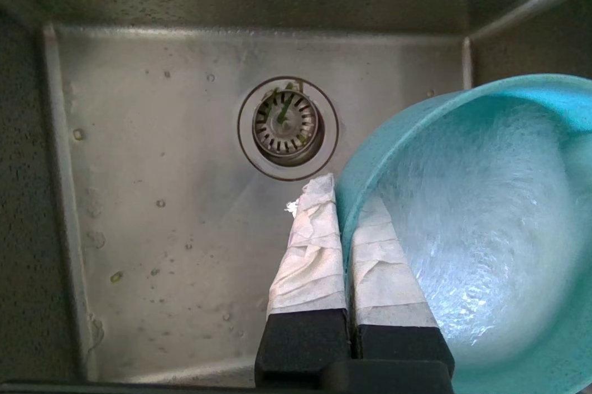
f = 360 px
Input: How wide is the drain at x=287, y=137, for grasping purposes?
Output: 11.3 centimeters
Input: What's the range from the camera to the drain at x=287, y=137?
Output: 40.5 centimeters
